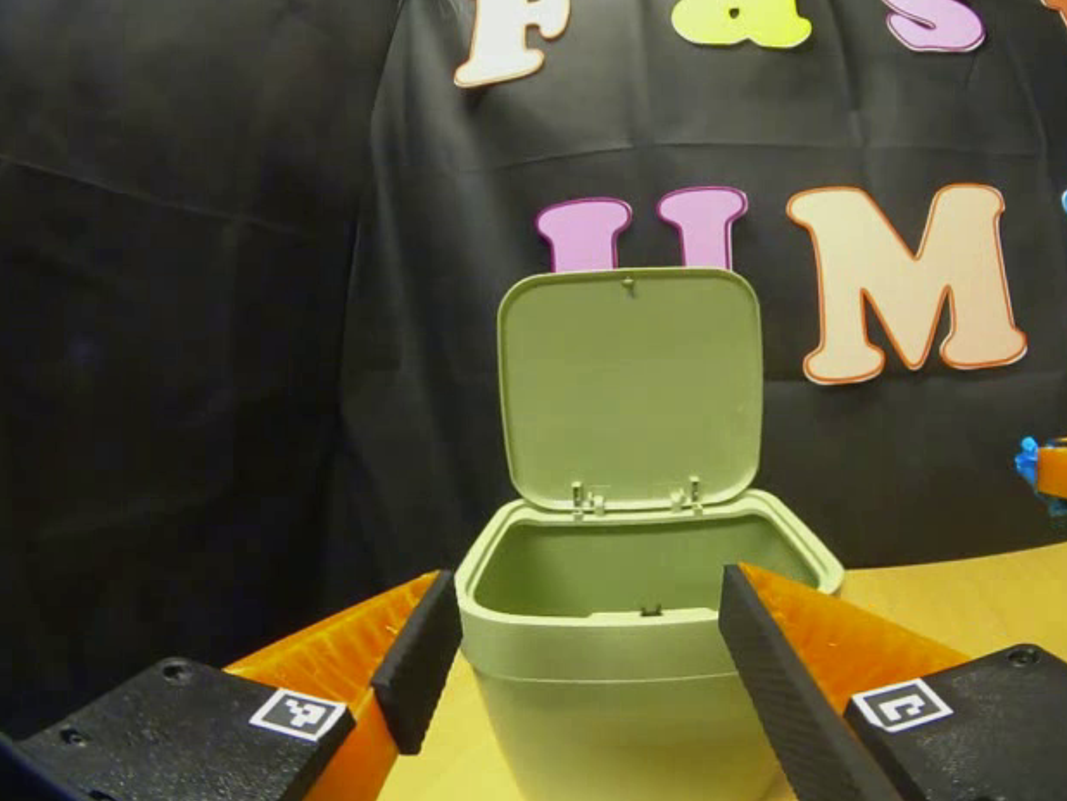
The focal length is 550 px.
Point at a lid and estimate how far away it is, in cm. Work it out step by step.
Location: (627, 340)
Opposite edges: (500, 398), (761, 385)
Size in pixels = √((761 − 500)² + (398 − 385)²) = 261 px
True size ≈ 19.0 cm
Distance from the camera = focal length × true size / size in pixels = 550 × 19.0 / 261 = 40.0 cm
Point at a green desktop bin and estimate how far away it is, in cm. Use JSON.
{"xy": [587, 579], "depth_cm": 40.2}
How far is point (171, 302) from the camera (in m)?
0.49
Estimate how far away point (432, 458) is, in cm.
90.5
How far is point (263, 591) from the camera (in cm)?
58.7
